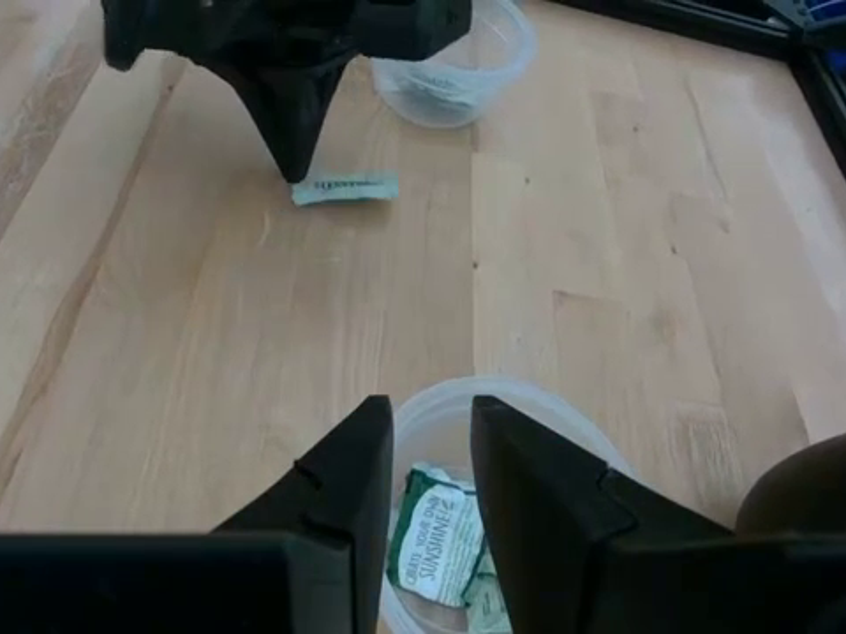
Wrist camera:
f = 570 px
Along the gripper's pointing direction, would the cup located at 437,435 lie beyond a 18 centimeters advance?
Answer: No
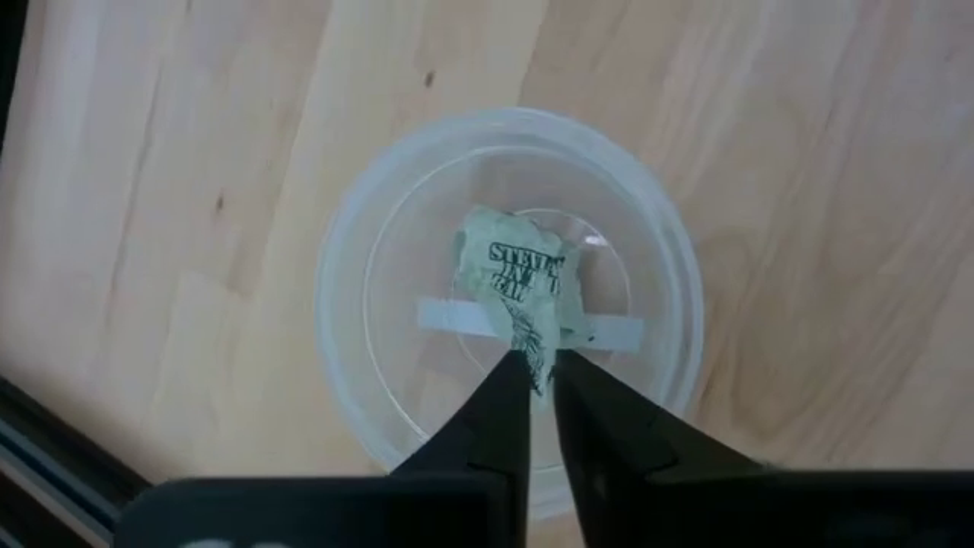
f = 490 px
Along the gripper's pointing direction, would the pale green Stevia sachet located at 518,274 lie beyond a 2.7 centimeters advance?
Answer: Yes
